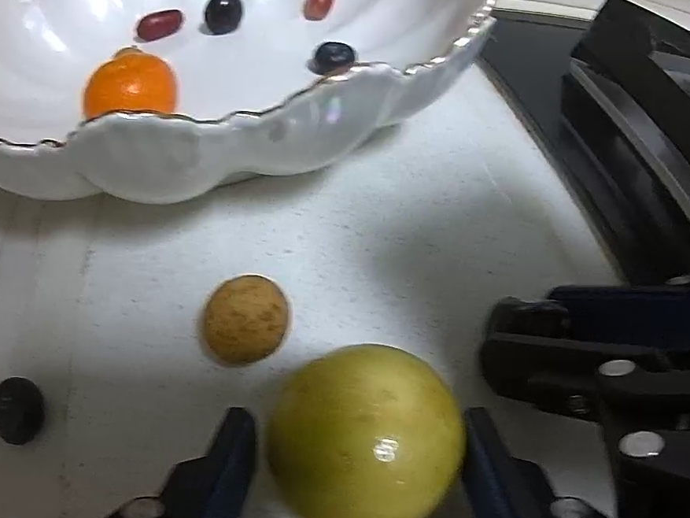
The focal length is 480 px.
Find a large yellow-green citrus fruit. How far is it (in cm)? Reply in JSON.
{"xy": [367, 436], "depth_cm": 9.3}
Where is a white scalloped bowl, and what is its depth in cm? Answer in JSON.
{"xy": [253, 113], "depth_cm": 12.3}
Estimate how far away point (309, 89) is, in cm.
11.7
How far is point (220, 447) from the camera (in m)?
0.09
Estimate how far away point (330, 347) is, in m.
0.15
